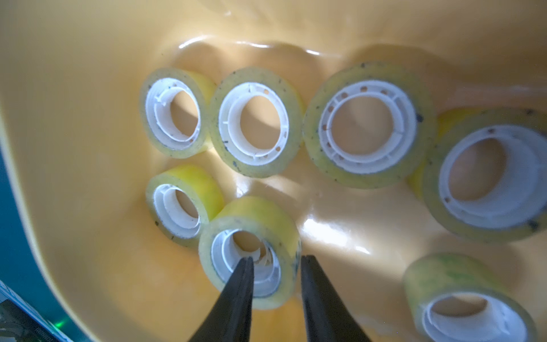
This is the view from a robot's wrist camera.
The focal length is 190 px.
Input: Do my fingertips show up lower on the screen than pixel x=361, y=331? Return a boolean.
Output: false
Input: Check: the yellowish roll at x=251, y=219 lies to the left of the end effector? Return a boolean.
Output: true
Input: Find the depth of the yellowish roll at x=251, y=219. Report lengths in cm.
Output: about 8.8 cm
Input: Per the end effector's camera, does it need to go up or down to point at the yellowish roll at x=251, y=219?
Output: up
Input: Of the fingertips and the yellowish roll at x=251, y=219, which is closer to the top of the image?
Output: the yellowish roll at x=251, y=219
